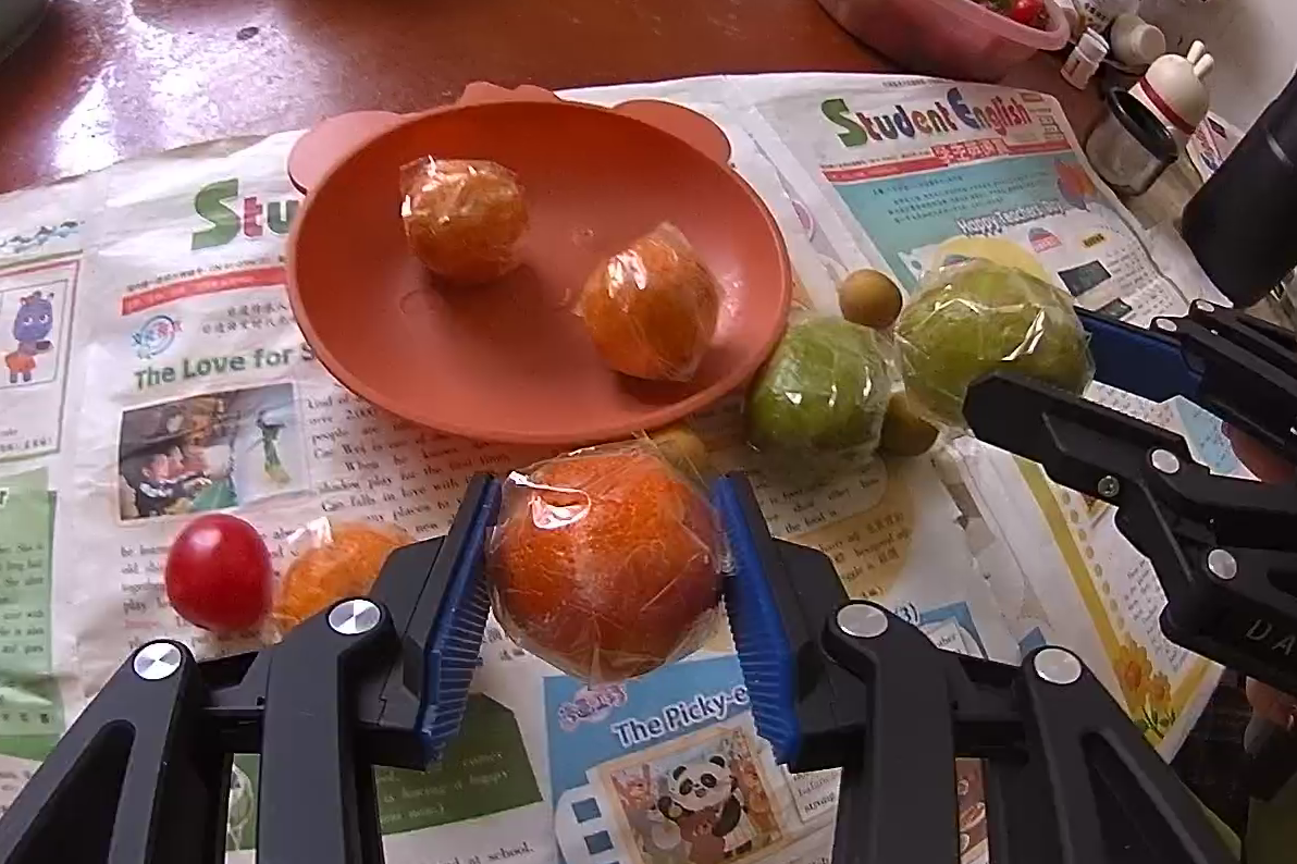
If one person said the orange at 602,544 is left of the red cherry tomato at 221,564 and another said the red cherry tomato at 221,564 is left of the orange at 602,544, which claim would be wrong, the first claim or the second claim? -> the first claim
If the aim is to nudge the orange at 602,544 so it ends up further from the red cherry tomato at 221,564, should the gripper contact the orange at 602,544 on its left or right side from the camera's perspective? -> left
